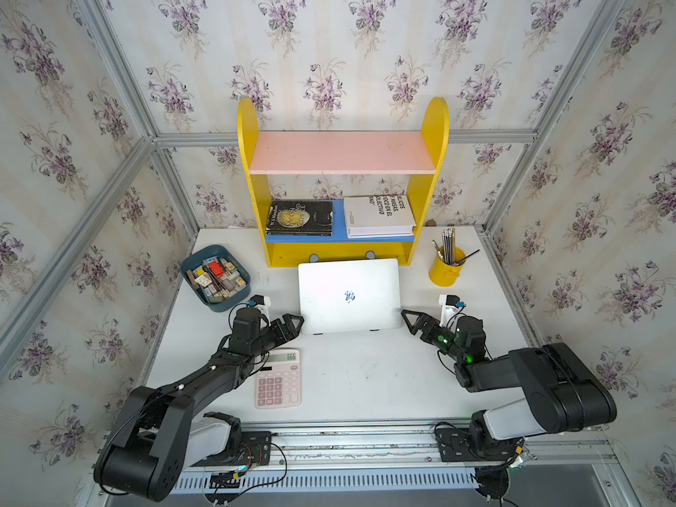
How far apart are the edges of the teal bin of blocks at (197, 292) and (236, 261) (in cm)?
16.1
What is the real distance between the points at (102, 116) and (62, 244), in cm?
34.7
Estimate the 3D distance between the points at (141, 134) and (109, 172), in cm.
18.6
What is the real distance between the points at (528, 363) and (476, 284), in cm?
60.9
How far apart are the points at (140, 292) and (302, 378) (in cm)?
56.0
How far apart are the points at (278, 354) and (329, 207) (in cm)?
50.9
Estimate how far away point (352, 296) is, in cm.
92.3
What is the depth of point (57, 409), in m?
0.647
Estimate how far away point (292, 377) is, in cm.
83.5
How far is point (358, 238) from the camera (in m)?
0.995
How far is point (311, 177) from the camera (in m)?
1.119
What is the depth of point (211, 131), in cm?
97.8
